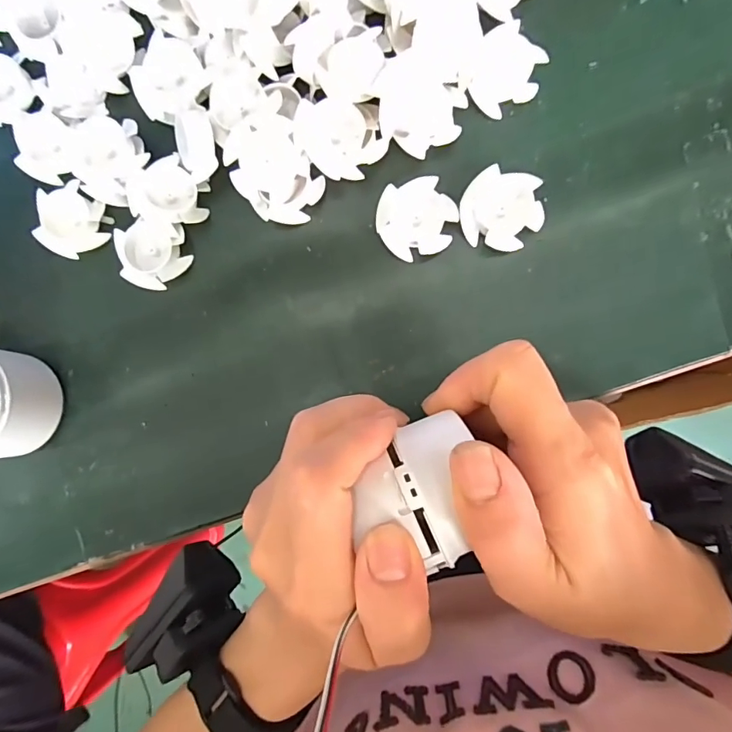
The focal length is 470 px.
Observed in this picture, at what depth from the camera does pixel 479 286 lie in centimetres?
25.4

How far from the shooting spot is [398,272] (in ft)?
0.83

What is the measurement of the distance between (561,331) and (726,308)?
0.264 feet

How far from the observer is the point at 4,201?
258mm

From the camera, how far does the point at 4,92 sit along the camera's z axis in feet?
0.85

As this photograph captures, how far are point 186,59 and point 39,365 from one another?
18.3cm

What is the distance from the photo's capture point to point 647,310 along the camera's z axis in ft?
0.82

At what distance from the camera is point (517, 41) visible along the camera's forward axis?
243 millimetres

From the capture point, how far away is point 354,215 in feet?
0.85

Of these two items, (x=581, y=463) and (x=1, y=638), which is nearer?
(x=581, y=463)

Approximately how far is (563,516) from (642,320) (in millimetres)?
148

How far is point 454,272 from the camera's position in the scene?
0.834 feet

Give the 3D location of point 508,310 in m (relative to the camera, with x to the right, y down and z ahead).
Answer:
(0.074, -0.029, 0.253)

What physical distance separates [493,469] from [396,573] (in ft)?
0.14

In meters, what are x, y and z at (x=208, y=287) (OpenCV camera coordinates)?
(-0.090, -0.044, 0.262)

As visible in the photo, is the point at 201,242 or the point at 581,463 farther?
the point at 201,242

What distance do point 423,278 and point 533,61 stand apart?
0.386ft

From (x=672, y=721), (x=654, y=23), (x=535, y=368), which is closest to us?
(x=535, y=368)

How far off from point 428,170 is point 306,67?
7.9 cm

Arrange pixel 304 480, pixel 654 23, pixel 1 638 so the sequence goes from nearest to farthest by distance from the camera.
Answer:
pixel 304 480 → pixel 654 23 → pixel 1 638

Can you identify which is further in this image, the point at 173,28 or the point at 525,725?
the point at 173,28

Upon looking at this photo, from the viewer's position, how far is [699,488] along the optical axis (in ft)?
0.70

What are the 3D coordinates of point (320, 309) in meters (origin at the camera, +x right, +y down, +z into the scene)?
(-0.026, -0.031, 0.255)
